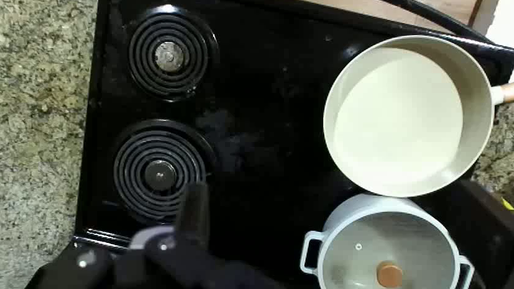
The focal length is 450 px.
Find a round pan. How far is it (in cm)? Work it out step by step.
Position in the image: (398, 114)
Endpoints: (402, 36), (484, 147)
Span in the image = √((484 - 402)² + (147 - 36)²) = 138 px
Physical span ≈ 20.4 cm
Distance from the camera = focal length × physical span / span in the image = 450 × 20.4 / 138 = 66.5 cm
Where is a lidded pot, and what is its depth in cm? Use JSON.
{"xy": [386, 249], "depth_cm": 80.4}
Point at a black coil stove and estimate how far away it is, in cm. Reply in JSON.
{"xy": [269, 71], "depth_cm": 69.7}
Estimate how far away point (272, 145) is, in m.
0.734
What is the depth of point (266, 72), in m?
0.698
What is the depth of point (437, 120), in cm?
68.7
